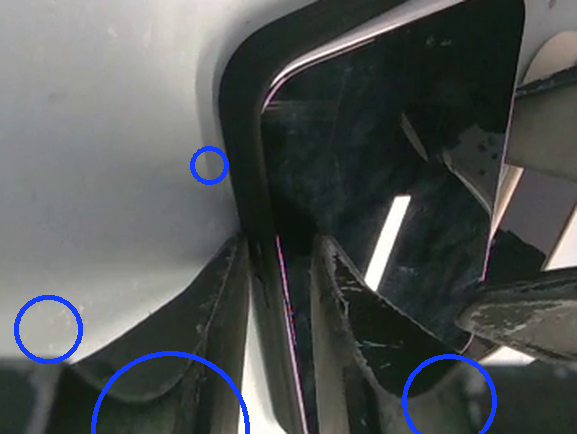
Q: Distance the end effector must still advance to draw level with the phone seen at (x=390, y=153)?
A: Roughly 1.5 cm ahead of the tips.
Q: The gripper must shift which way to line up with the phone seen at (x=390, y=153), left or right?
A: From what I can see, right.
